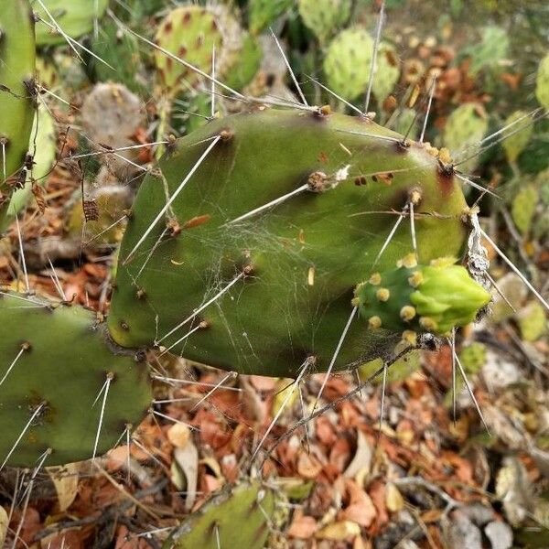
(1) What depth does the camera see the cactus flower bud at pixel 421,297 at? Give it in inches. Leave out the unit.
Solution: 14.8
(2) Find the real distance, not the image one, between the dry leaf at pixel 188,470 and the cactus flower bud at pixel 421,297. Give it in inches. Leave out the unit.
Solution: 11.1
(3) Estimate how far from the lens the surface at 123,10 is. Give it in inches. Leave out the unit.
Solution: 34.6
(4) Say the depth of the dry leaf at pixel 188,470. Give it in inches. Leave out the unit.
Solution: 23.9
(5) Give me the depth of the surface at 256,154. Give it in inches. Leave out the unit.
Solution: 16.6
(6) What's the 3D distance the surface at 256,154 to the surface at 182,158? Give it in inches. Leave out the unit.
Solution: 1.4
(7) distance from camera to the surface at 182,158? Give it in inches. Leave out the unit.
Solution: 17.1
